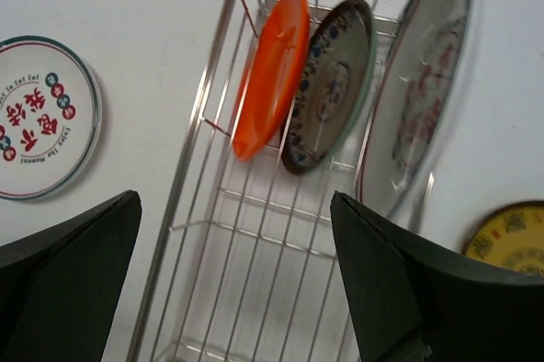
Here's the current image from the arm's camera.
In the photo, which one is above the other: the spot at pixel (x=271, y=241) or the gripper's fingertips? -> The gripper's fingertips appear above the spot at pixel (x=271, y=241) in the photo.
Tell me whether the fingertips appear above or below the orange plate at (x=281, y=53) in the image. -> The fingertips appear below the orange plate at (x=281, y=53) in the image.
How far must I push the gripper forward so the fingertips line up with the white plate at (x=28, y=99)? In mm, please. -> That'd be 259 mm.
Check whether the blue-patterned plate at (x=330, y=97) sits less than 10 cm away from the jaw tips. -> Nope
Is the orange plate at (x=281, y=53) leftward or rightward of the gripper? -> That's right.
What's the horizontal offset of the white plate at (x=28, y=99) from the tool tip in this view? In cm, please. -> Best guess: 27.5 cm left.
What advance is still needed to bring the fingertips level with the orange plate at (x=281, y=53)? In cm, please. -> 20.3 cm forward.
